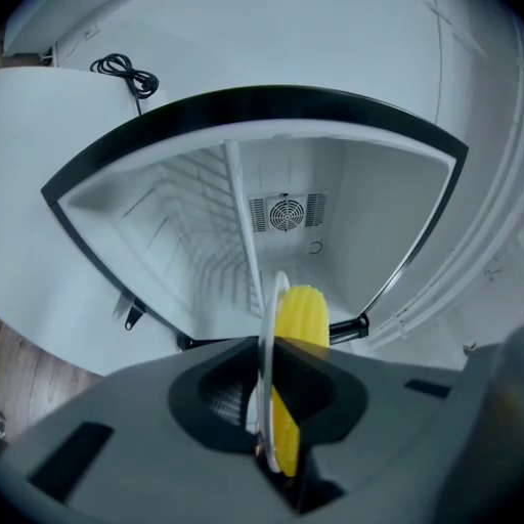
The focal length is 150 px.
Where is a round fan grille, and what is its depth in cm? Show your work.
Pixel: (286, 215)
Endpoints: (269, 215), (303, 215)
Size in the image = 303 - 269 = 34 px
True size ≈ 8.0 cm
Distance = focal length × true size / size in the image = 150 × 8.0 / 34 = 35.3 cm
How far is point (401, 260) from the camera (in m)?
0.20
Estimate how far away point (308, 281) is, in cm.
42.0
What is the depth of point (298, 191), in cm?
31.4
